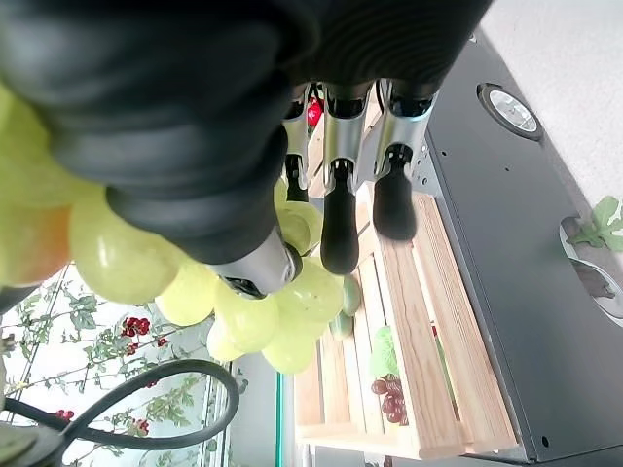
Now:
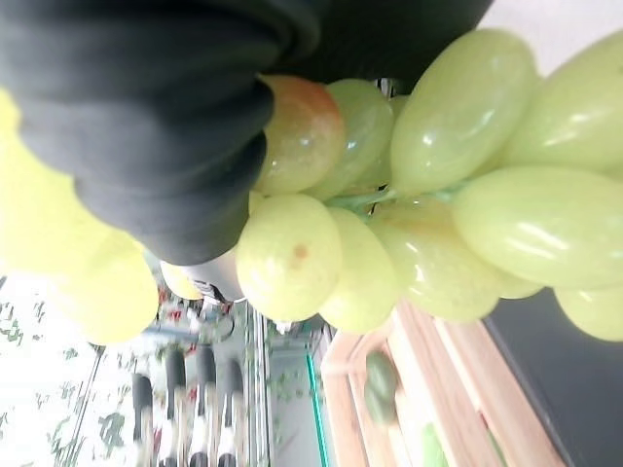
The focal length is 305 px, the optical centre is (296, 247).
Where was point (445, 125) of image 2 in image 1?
out of view
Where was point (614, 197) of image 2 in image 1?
out of view
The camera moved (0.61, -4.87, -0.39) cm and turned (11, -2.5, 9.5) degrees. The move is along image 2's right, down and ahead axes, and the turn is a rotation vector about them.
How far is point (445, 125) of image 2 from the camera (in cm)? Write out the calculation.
Match in image 1: out of view, so can't triangulate
Depth ≈ 7.5 cm
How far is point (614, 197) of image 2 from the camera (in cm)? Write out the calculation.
Match in image 1: out of view, so can't triangulate
Depth ≈ 6.1 cm
